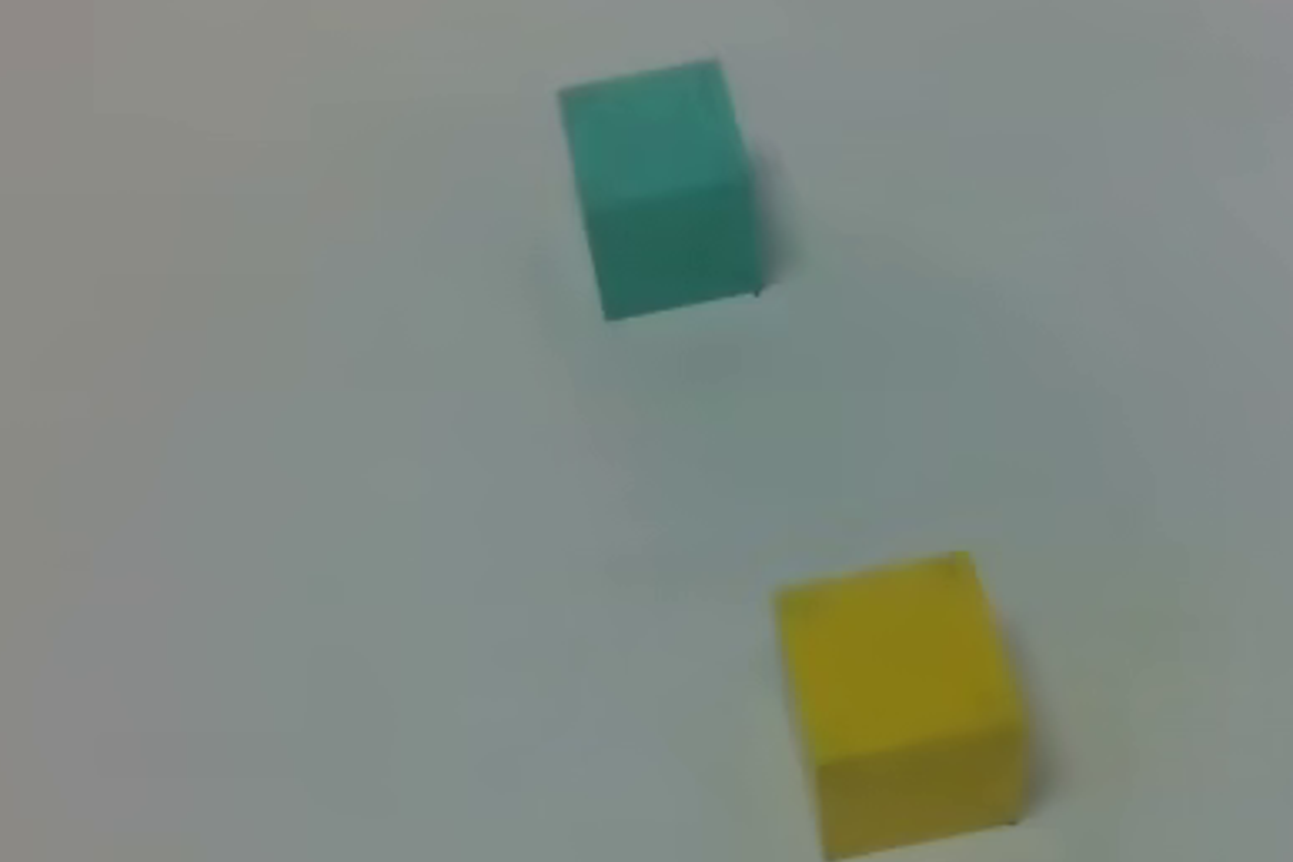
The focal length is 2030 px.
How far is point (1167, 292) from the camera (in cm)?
48.8
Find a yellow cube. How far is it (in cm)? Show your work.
Pixel: (903, 703)
Edge pixels: (881, 570), (935, 835)
Span in pixels = √((935 - 881)² + (835 - 570)²) = 270 px
Actual span ≈ 5.2 cm
Distance from the camera = focal length · actual span / span in pixels = 2030 · 5.2 / 270 = 39.1 cm
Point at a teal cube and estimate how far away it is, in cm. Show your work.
Pixel: (659, 188)
Edge pixels: (642, 71), (692, 306)
Span in pixels = √((692 - 642)² + (306 - 71)²) = 240 px
Actual span ≈ 5.6 cm
Distance from the camera = focal length · actual span / span in pixels = 2030 · 5.6 / 240 = 47.4 cm
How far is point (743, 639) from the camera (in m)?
0.431
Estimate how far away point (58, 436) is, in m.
0.478
